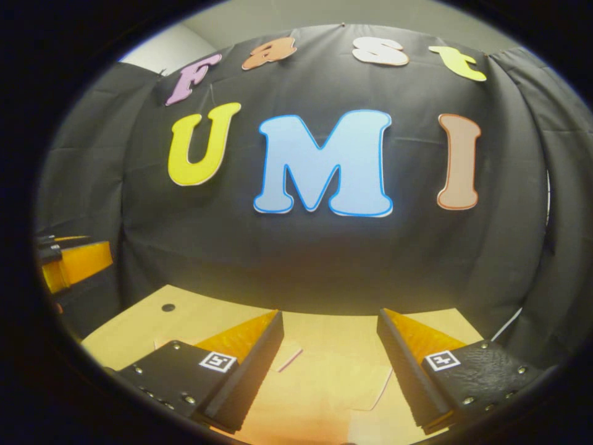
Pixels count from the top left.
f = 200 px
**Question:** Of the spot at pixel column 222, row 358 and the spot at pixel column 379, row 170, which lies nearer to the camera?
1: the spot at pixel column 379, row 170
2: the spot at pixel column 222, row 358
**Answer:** 2: the spot at pixel column 222, row 358

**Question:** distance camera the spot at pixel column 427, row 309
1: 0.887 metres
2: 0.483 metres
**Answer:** 2: 0.483 metres

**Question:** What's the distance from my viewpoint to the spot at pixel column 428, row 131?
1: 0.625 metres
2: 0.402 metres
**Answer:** 2: 0.402 metres

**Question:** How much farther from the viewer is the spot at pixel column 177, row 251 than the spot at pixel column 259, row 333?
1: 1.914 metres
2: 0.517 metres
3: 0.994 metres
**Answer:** 2: 0.517 metres

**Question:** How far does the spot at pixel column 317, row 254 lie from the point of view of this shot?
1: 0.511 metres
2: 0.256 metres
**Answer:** 1: 0.511 metres

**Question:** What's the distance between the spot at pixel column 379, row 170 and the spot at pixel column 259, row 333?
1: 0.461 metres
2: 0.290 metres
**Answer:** 1: 0.461 metres

